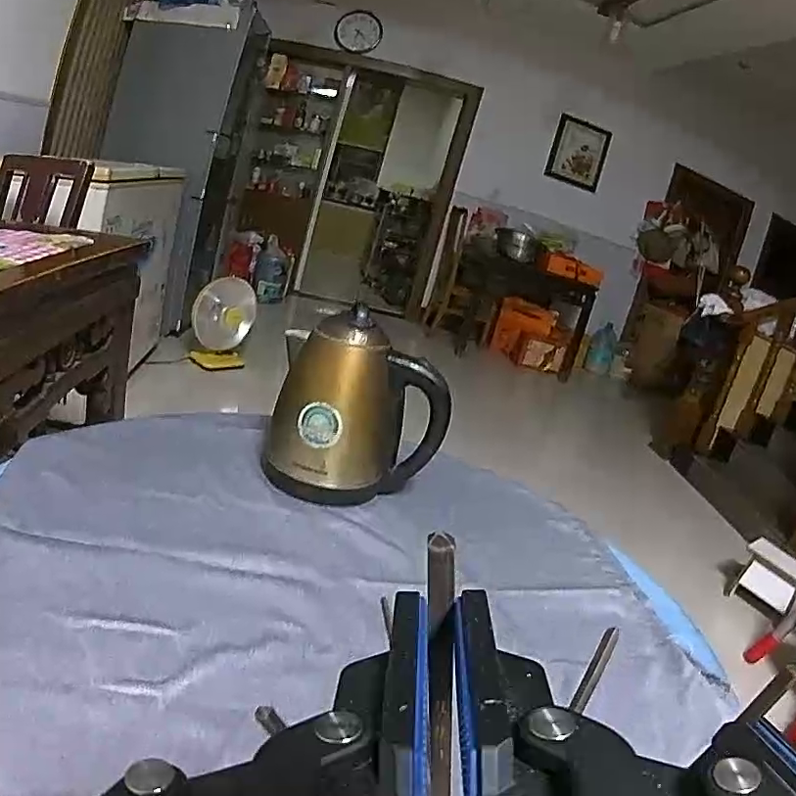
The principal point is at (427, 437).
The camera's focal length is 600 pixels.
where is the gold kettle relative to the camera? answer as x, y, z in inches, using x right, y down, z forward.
(-3.7, -1.6, 27.6)
